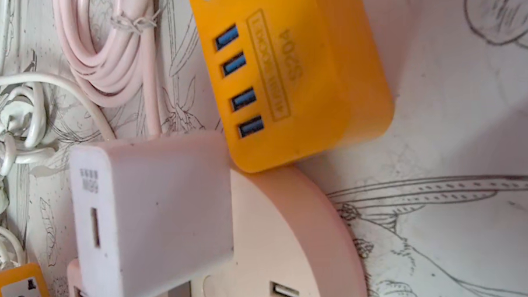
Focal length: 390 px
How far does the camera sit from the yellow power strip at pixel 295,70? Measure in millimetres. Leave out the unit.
123

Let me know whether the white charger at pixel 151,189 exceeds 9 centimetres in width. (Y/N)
N

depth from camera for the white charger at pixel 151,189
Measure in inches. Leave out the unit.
5.0

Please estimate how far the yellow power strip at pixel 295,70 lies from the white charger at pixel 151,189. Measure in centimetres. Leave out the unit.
5.7

